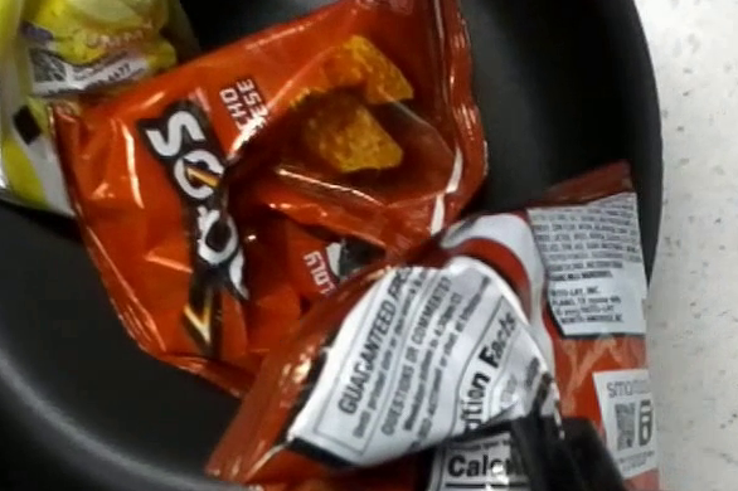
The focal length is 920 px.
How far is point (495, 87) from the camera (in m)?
0.32
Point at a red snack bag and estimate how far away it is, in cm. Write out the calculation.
Pixel: (310, 127)
Endpoints: (100, 269), (480, 124)
Span in pixels = √((480 - 100)² + (269 - 124)²) = 407 px
Actual span ≈ 13.0 cm
Distance = focal length × actual span / span in pixels = 920 × 13.0 / 407 = 29.4 cm
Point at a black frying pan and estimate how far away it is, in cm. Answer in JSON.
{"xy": [42, 429], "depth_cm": 35.0}
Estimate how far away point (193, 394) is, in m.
0.35
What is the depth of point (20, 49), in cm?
26.9
